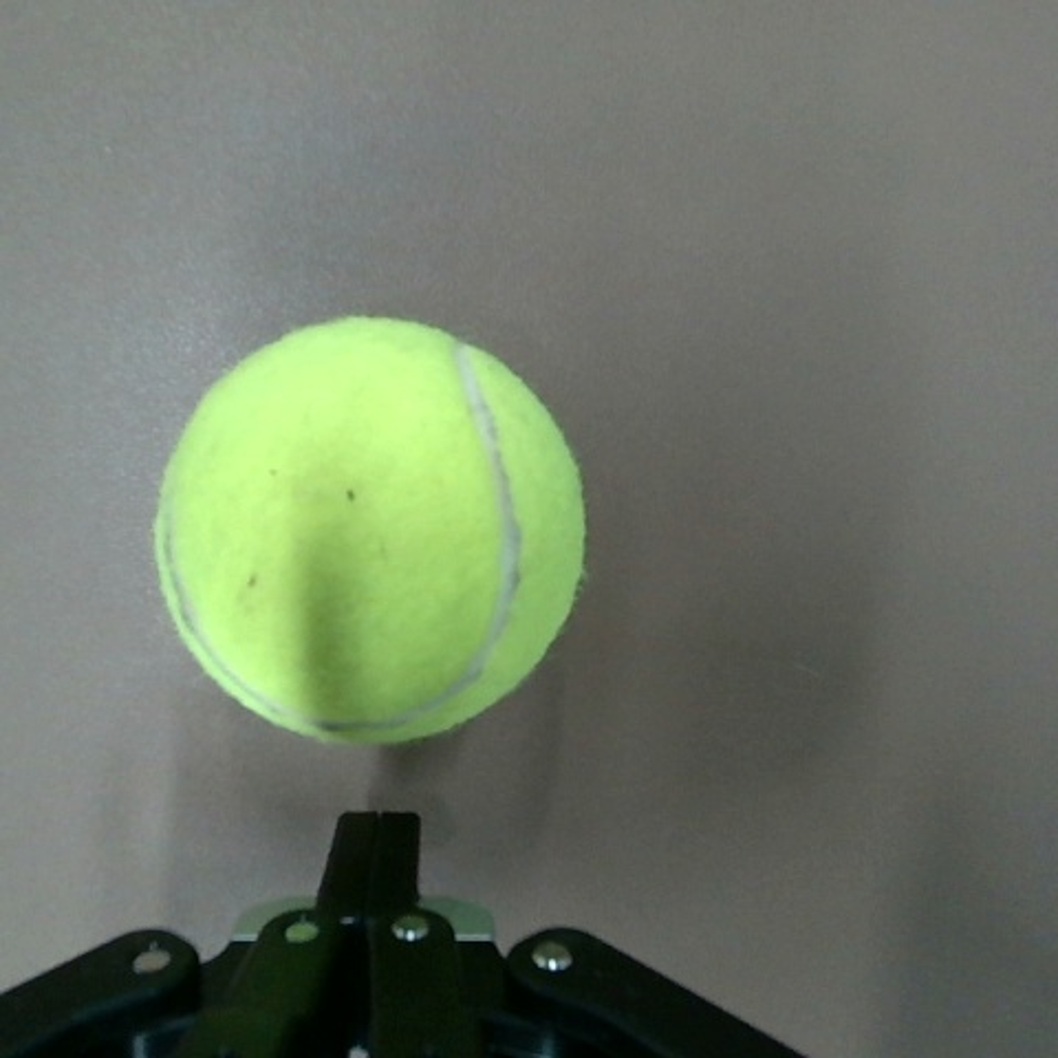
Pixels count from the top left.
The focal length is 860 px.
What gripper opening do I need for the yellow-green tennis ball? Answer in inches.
2.3 inches
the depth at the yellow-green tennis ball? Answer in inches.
4.2 inches
